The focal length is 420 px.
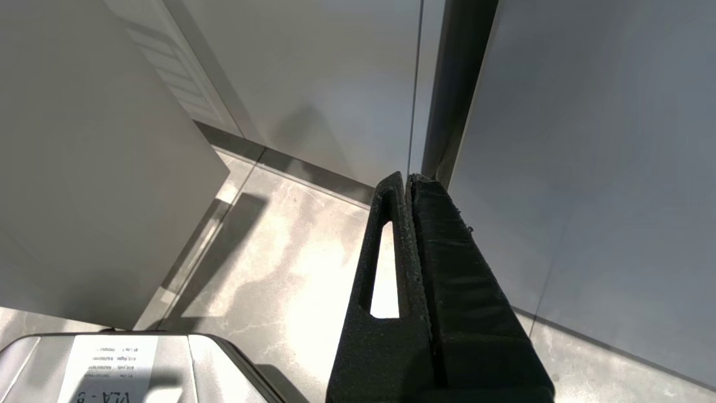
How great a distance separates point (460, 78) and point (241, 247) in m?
0.545

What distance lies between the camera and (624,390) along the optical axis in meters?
0.656

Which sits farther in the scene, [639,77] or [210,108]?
[210,108]

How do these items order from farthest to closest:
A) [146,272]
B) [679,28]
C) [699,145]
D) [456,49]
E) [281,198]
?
[281,198]
[146,272]
[456,49]
[699,145]
[679,28]

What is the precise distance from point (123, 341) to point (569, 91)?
53.0cm

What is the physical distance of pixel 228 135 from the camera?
2.956 feet

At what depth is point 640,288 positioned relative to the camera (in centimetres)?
42.1

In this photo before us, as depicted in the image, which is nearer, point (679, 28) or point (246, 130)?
point (679, 28)

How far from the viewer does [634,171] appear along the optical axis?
277 mm

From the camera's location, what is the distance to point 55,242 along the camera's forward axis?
18.68 inches

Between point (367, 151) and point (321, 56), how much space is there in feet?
0.576

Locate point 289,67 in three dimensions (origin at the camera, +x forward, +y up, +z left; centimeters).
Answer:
(50.8, 16.1, 8.2)

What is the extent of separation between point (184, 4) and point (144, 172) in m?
0.220

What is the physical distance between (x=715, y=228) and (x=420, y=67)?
27.7 centimetres

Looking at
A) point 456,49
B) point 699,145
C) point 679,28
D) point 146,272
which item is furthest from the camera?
point 146,272

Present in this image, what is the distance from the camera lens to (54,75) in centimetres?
40.8

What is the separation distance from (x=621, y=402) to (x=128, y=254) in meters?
0.791

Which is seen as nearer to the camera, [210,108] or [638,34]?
[638,34]

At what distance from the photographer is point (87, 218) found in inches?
19.90

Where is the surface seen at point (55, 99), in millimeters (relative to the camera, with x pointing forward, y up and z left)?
(418, 99, 296)

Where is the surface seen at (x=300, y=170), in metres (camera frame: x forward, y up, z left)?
(0.856, 0.062, 0.117)

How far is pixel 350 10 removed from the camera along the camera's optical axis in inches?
15.11

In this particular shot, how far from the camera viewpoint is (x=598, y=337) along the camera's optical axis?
63.7 cm
